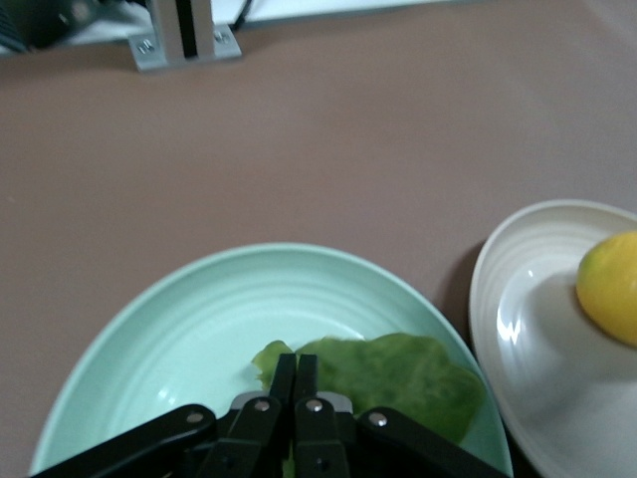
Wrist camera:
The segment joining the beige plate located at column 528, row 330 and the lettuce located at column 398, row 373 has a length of 10.6 cm.
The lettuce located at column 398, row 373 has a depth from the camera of 17.6 cm.
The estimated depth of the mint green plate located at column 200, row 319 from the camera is 19.6 cm.
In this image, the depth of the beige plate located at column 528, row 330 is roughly 23.2 cm.
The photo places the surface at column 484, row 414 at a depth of 18.3 cm.
